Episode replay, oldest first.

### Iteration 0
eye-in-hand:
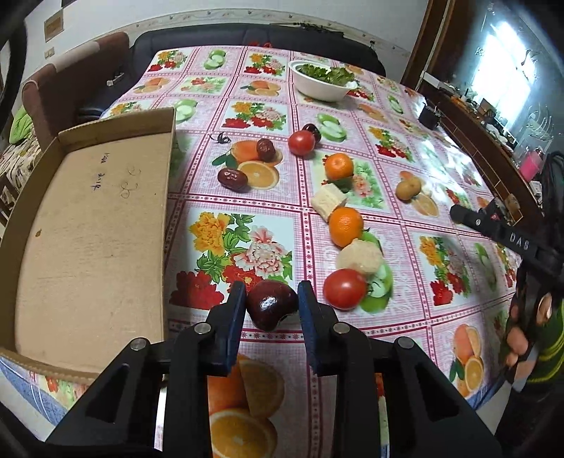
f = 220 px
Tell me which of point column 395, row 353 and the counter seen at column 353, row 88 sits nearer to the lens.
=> Point column 395, row 353

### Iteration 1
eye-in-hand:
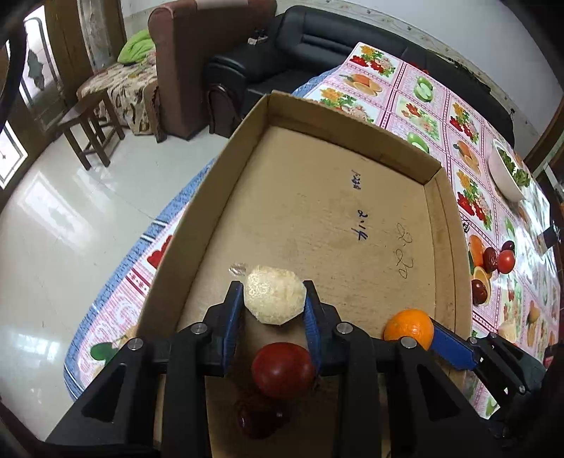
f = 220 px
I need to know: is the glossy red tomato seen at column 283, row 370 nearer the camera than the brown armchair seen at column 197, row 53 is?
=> Yes
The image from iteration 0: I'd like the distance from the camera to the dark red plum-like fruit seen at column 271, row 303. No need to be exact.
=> About 109 millimeters
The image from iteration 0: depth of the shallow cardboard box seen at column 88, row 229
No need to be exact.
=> About 154 millimeters
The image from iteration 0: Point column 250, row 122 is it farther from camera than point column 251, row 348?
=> Yes
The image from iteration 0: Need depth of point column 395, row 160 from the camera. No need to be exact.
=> About 302 millimeters
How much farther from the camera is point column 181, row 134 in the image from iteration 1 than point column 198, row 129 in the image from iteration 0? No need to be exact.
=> 962 millimeters
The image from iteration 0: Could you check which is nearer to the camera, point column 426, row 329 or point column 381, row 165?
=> Point column 426, row 329
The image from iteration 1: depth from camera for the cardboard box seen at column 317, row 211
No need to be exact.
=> About 162 millimeters
